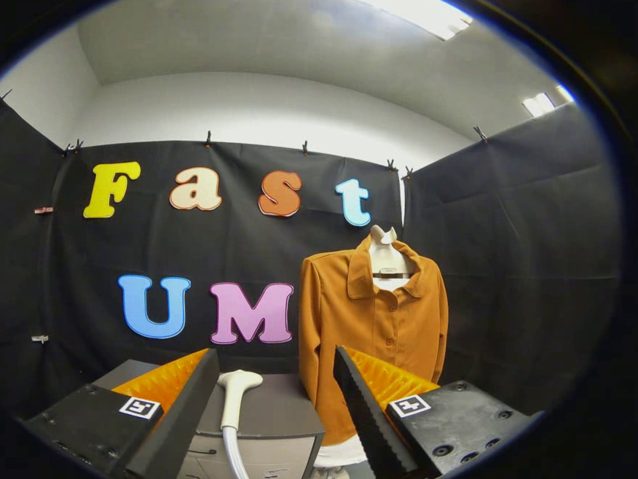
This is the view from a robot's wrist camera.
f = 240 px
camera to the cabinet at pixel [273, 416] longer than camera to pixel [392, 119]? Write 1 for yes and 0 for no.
0

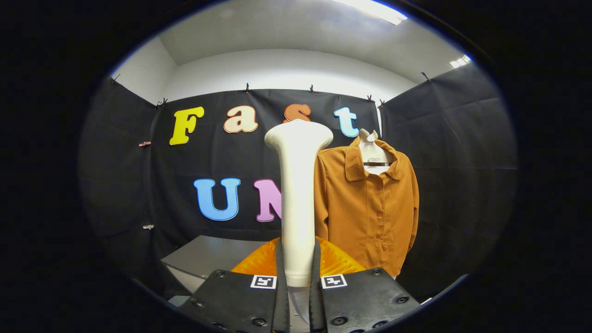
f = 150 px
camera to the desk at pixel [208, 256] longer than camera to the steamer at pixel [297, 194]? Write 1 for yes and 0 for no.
1

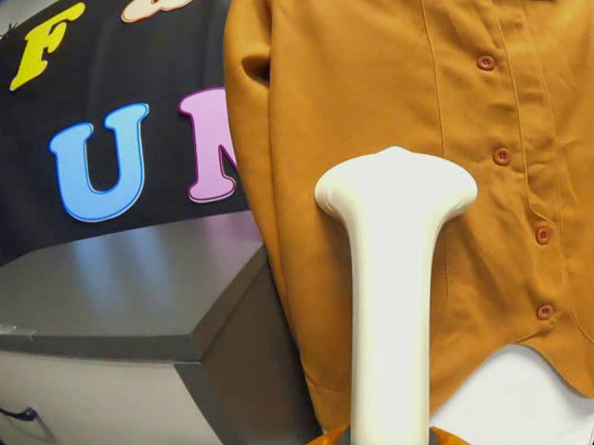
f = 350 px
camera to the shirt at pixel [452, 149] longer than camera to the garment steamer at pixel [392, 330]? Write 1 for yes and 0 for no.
1

